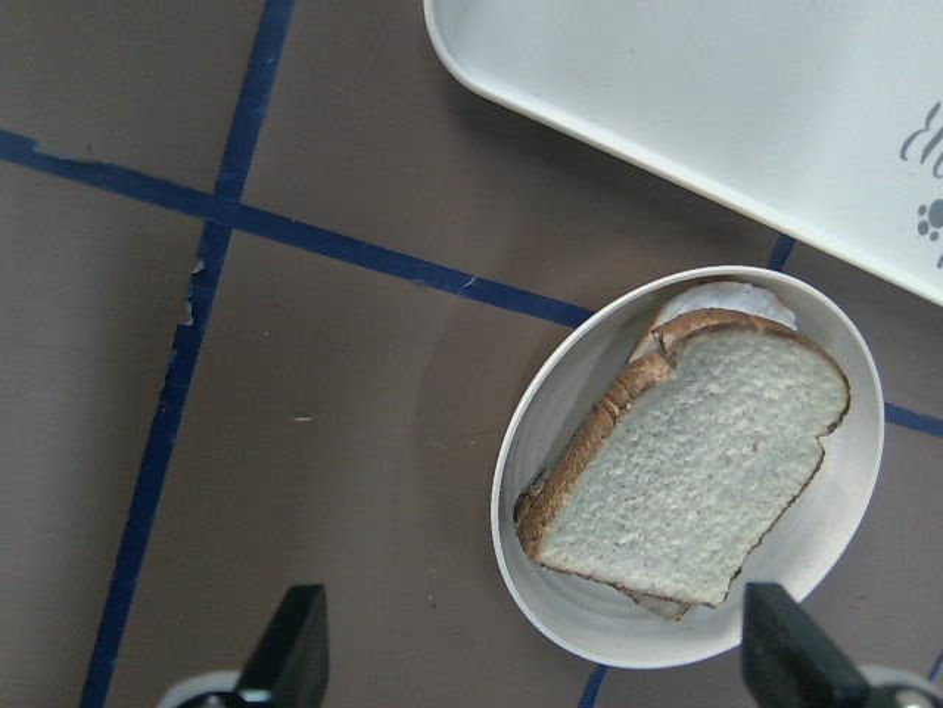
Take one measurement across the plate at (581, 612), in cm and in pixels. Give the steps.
Actual span ≈ 19.7 cm
Opposite edges: (509, 588), (863, 341)
Span in pixels = √((863 − 509)² + (588 − 341)²) = 432 px
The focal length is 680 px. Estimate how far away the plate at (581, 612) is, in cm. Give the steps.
Distance = focal length × actual span ÷ span in pixels = 680 × 19.7 ÷ 432 = 31.0 cm
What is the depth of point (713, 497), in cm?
30.7
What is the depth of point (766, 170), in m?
0.30
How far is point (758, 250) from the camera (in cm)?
31.9
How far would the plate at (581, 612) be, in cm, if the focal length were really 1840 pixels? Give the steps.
Distance = focal length × actual span ÷ span in pixels = 1840 × 19.7 ÷ 432 = 83.9 cm
